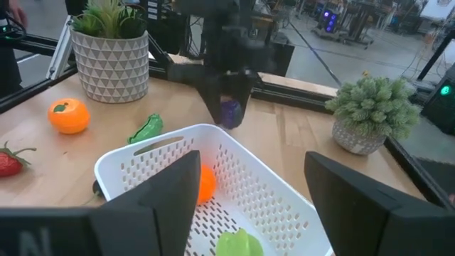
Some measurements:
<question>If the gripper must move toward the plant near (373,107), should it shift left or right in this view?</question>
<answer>right</answer>
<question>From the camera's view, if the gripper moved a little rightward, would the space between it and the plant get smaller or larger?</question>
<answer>smaller</answer>
